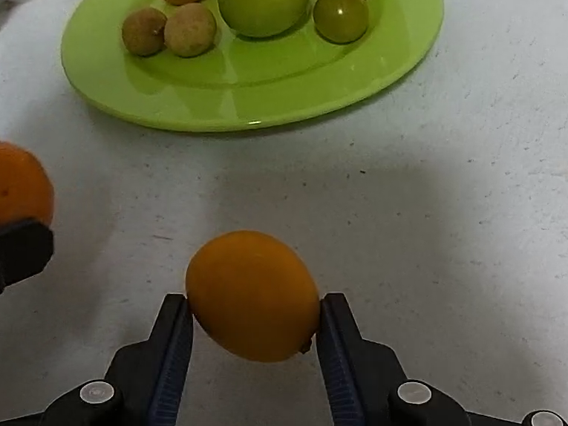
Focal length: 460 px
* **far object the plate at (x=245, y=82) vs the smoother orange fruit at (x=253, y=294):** plate
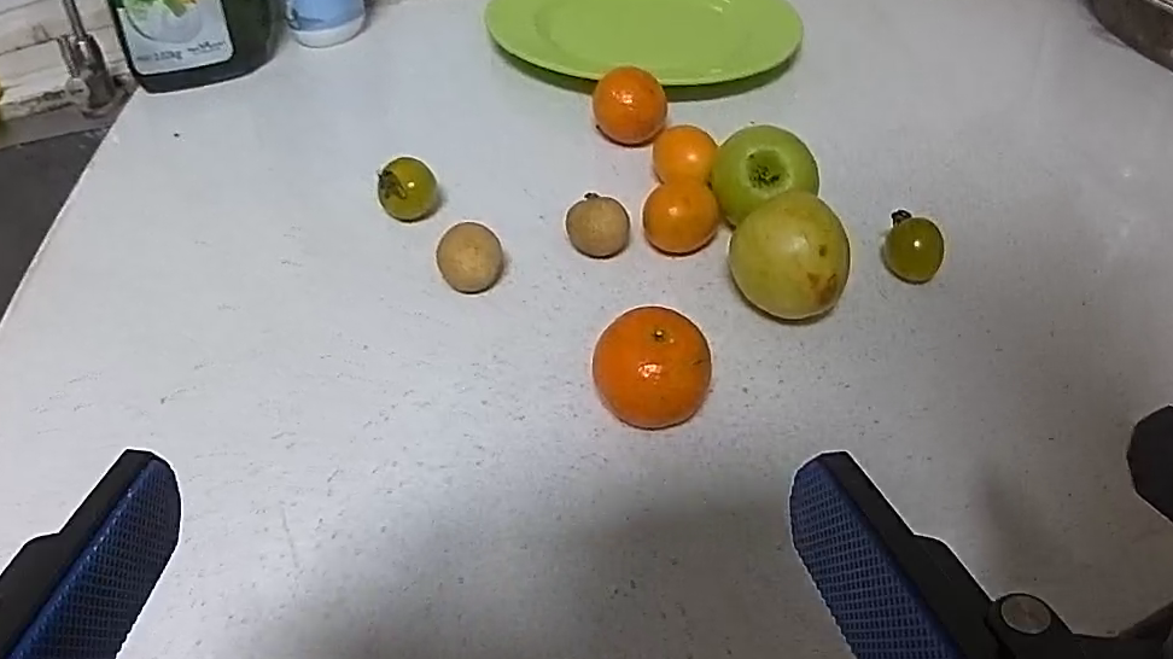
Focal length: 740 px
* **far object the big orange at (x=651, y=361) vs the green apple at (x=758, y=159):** green apple
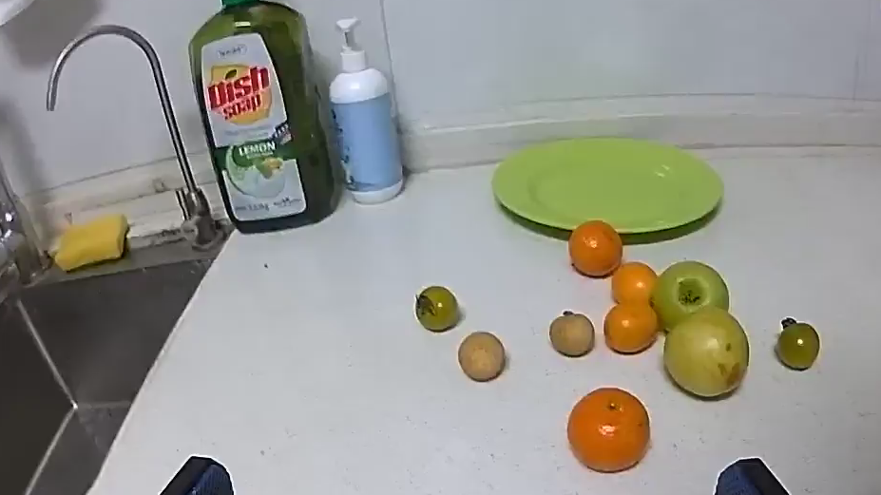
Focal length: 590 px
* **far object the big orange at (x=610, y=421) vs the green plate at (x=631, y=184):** green plate
